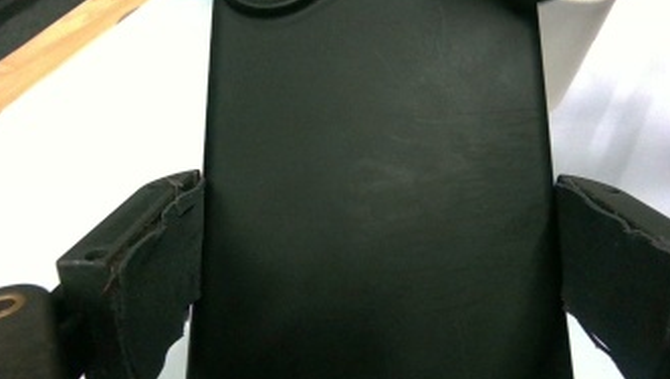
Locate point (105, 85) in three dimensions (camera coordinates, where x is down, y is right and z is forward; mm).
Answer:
(-84, -184, 349)

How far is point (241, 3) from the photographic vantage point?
0.110m

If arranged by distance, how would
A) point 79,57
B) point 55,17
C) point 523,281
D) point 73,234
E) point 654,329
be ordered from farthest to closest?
point 55,17
point 79,57
point 73,234
point 523,281
point 654,329

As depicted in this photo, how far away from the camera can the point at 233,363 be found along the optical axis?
93 millimetres

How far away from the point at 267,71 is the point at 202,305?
0.057m

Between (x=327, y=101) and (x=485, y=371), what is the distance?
0.067 m

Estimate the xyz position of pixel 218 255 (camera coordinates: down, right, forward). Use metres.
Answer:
(0.015, -0.026, 0.097)

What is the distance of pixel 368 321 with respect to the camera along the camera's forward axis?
0.092 metres

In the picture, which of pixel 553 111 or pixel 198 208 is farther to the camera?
pixel 553 111

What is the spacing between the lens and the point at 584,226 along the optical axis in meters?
0.085

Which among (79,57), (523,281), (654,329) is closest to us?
(654,329)

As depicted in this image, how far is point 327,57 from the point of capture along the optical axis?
0.105m

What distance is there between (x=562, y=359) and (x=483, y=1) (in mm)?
81

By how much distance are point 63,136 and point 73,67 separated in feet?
0.257

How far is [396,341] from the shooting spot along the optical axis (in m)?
0.091

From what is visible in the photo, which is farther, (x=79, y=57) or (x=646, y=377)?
(x=79, y=57)

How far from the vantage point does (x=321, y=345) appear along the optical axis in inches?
3.63

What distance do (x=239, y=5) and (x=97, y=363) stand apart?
0.087m

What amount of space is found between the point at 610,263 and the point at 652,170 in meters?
0.230

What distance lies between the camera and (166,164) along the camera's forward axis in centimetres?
29.9

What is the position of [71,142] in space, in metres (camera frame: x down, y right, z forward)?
(-0.035, -0.194, 0.320)

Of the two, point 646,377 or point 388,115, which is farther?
point 388,115

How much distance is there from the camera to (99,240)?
7.0 cm
